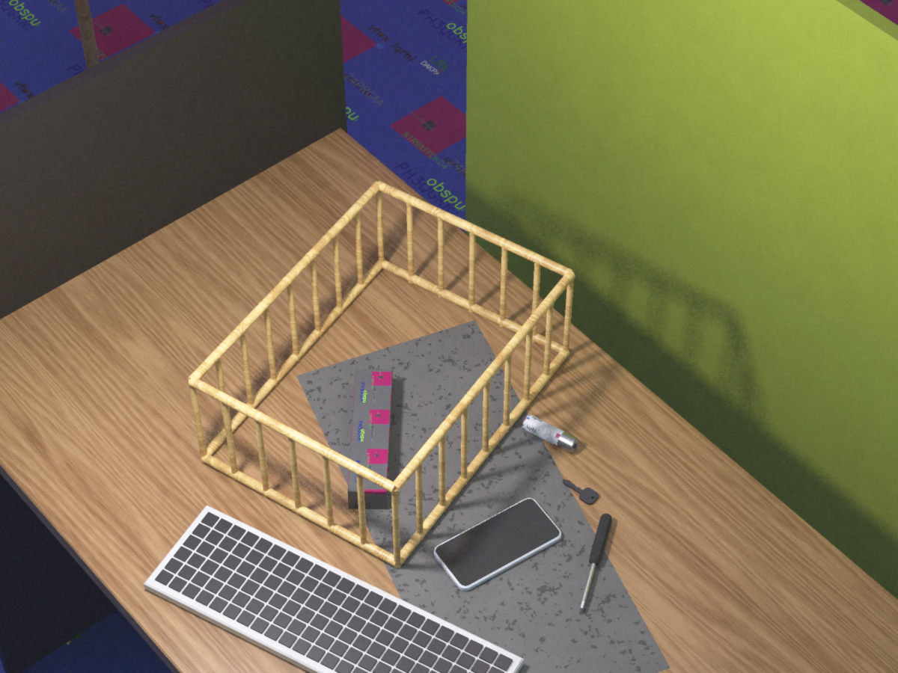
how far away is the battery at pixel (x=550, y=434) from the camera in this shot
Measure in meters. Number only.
2.39
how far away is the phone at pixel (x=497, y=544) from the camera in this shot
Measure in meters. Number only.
2.30
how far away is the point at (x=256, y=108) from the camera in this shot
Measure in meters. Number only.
2.63
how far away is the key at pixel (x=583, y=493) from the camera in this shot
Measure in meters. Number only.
2.35
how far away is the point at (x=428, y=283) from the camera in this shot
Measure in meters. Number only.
2.56
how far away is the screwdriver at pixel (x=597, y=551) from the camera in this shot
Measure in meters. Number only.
2.28
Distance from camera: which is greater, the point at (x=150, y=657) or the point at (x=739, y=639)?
point at (x=150, y=657)
